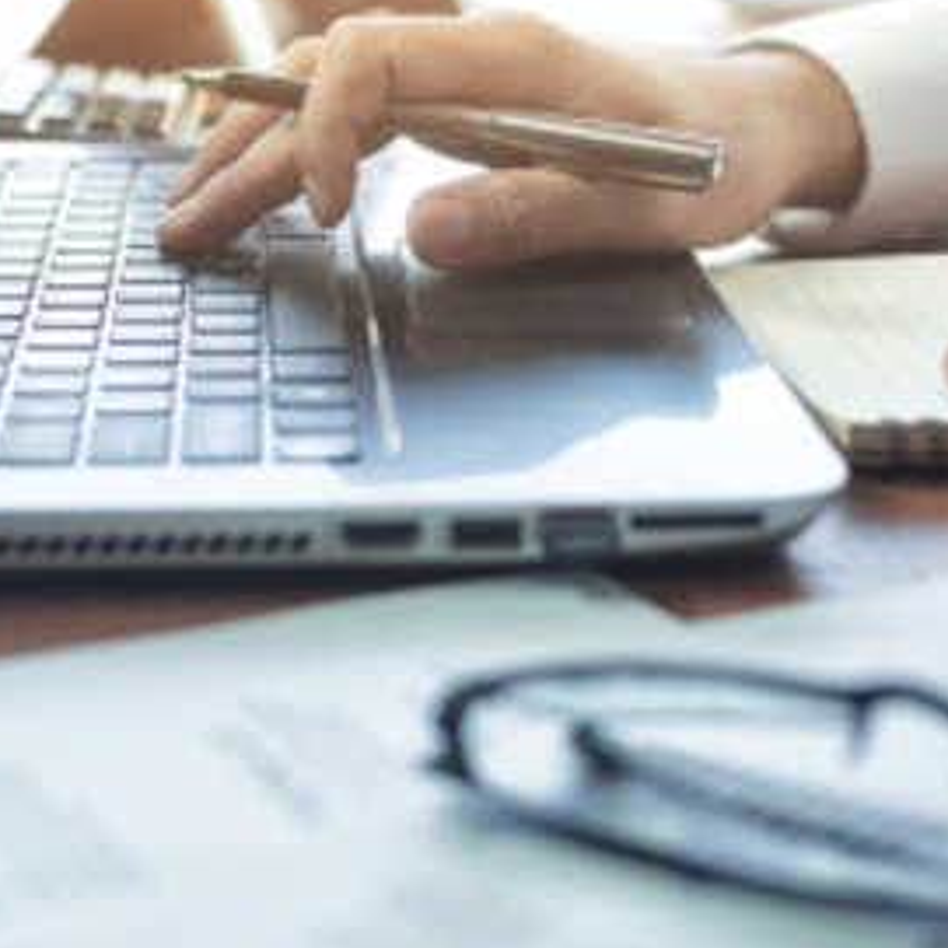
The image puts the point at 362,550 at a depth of 52.7 centimetres.
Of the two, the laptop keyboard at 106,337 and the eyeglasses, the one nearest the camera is the eyeglasses.
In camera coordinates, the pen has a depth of 66.4 centimetres.
